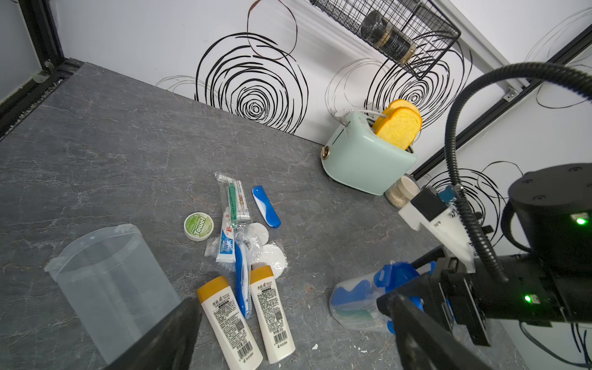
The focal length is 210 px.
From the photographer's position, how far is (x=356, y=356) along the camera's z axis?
34.9cm

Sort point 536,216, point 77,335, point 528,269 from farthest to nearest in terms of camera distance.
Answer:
point 77,335 > point 528,269 > point 536,216

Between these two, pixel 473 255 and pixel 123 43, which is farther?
pixel 123 43

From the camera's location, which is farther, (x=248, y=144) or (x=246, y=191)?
(x=248, y=144)

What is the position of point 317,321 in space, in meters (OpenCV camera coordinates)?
(0.040, 0.215, 0.353)

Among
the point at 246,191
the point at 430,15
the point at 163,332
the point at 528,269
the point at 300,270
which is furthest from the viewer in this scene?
the point at 430,15

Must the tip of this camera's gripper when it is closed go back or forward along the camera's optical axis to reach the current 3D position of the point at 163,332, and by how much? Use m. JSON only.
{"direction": "back", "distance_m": 0.026}

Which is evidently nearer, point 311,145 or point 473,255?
point 473,255

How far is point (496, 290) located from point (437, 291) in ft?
0.186

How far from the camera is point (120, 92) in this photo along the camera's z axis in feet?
1.438

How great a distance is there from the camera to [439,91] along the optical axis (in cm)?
66.1

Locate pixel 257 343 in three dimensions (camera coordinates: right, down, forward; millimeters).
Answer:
(-52, 210, 298)

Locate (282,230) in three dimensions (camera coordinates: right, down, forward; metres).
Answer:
(-0.023, 0.084, 0.428)

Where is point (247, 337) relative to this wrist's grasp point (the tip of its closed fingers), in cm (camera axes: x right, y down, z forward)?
(-6.2, 13.6, 17.9)

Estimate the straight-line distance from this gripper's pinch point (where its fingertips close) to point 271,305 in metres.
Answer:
0.247

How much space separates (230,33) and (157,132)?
26.9cm

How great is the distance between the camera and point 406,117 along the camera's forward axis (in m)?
0.509

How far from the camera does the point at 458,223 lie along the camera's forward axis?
0.236 m

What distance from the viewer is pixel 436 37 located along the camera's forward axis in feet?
1.755

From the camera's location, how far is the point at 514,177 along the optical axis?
664 mm

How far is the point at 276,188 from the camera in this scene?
488mm

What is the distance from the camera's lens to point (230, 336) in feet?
0.873

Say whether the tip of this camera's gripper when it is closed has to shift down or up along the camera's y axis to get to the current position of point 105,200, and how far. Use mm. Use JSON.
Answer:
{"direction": "up", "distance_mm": 33}

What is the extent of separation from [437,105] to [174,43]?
79.1cm

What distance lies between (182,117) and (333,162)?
38.8 centimetres

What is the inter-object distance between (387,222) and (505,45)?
552mm

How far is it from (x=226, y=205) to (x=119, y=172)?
0.179 metres
